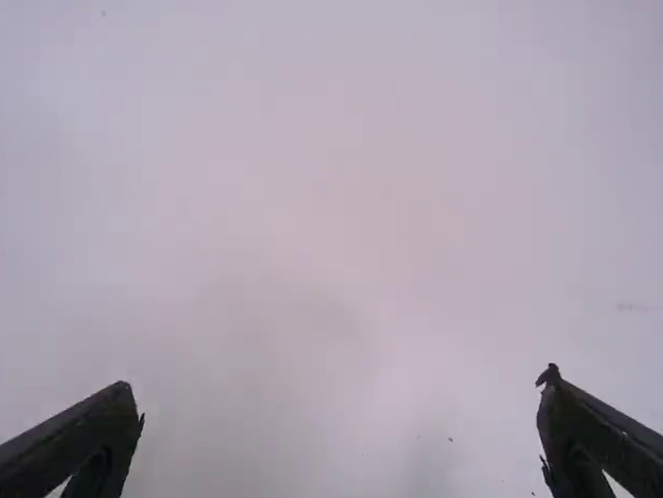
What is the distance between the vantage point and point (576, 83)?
0.24 m

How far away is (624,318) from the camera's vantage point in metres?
0.16

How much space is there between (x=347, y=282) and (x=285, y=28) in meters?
0.16

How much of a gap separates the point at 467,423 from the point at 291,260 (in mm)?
85

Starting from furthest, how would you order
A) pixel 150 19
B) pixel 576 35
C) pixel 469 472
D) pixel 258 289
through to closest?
1. pixel 576 35
2. pixel 150 19
3. pixel 258 289
4. pixel 469 472

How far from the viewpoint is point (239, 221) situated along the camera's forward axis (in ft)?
0.55

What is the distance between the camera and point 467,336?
0.500 feet

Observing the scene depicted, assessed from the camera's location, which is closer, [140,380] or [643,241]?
[140,380]

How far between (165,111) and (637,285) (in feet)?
0.73

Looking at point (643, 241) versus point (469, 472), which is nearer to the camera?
point (469, 472)

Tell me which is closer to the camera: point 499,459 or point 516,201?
point 499,459

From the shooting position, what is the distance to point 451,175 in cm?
19.3

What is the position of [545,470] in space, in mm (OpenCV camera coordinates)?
(69, 71, 129)

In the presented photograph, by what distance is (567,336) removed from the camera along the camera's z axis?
15.7 centimetres

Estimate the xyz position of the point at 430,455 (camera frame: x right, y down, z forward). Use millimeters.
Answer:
(32, 66, 130)

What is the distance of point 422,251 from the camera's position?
0.17 meters

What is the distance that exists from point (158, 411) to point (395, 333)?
3.26 inches

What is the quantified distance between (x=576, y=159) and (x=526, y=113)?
1.43 inches

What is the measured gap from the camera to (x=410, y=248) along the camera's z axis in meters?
0.17

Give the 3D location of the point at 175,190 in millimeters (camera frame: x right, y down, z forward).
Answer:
(-65, -24, 172)

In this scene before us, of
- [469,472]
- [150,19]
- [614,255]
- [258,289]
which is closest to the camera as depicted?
[469,472]

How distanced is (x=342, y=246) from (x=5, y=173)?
139mm

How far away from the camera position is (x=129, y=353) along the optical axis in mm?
137
